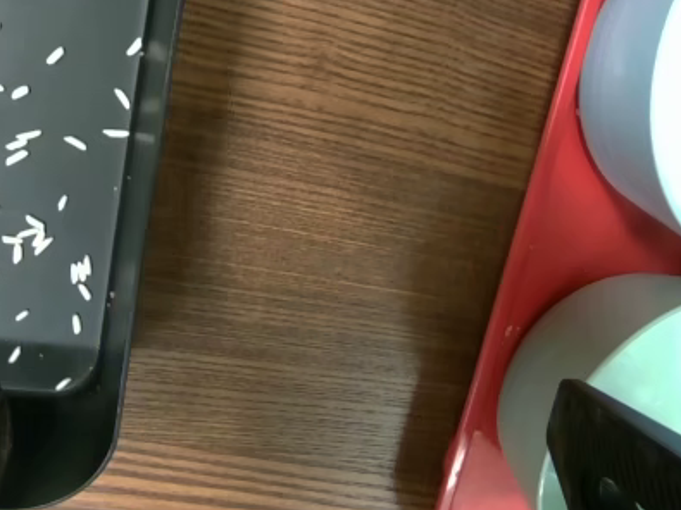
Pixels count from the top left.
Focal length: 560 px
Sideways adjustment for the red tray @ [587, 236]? Estimate: 113 mm to the right.
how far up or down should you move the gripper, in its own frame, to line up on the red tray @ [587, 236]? The gripper should go 28 mm down.
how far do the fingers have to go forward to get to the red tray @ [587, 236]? Approximately 111 mm.
